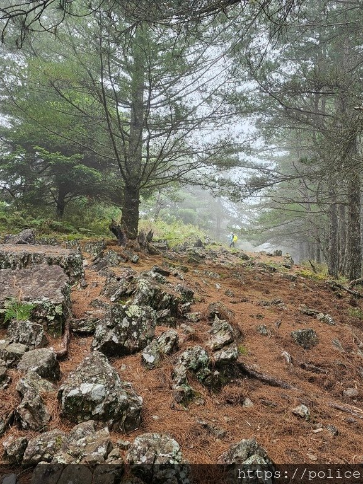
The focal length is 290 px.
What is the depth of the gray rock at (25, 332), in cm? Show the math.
Edge pixels: (7, 328), (48, 340)
Physical size: about 39.2 cm
Size in pixels = sqrt((48 - 7)^2 + (340 - 328)^2) = 43 px
Distance from the camera = focal length * physical size / size in pixels = 290 * 39.2 / 43 = 264.4 cm
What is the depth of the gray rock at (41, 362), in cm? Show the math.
Edge pixels: (17, 365), (59, 365)
Physical size: about 33.9 cm
Size in pixels = 59 - 17 = 42 px
Distance from the camera = focal length * physical size / size in pixels = 290 * 33.9 / 42 = 234.1 cm
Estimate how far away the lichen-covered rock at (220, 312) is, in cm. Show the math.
Edge pixels: (207, 312), (234, 314)
Physical size: about 36.2 cm
Size in pixels = sqrt((234 - 207)^2 + (314 - 312)^2) = 27 px
Distance from the camera = focal length * physical size / size in pixels = 290 * 36.2 / 27 = 388.8 cm
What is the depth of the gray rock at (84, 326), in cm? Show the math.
Edge pixels: (69, 322), (99, 320)
Physical size: about 31.8 cm
Size in pixels = sqrt((99 - 69)^2 + (322 - 320)^2) = 30 px
Distance from the camera = focal length * physical size / size in pixels = 290 * 31.8 / 30 = 307.4 cm
